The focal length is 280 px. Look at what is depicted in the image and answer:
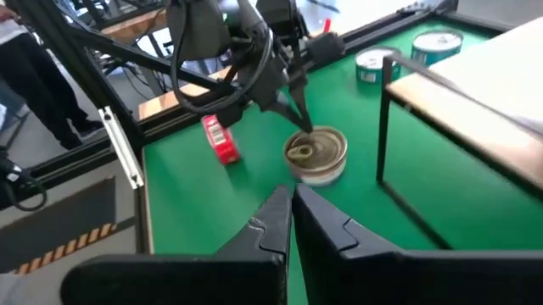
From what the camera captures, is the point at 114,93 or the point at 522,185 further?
the point at 114,93

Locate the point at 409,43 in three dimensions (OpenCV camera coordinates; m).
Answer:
(0.300, -0.231, 0.590)

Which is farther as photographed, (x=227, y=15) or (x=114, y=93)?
(x=114, y=93)

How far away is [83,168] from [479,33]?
2.730 ft

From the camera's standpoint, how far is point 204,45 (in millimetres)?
270

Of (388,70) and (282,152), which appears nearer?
(388,70)

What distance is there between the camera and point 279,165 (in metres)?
0.431

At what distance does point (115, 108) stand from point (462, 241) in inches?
21.41

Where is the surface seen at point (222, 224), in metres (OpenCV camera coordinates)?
(-0.064, 0.101, 0.376)

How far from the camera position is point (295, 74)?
13.57 inches

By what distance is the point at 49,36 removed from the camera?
0.395 meters

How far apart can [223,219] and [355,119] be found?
0.882 ft

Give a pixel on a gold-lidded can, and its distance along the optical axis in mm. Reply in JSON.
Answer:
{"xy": [316, 154], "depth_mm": 393}

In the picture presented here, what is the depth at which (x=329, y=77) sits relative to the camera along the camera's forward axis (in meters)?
0.573

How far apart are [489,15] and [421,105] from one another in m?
0.571

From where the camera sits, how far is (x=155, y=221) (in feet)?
1.335

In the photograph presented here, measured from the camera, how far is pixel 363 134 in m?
0.435

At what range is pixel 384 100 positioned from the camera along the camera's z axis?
0.277 meters
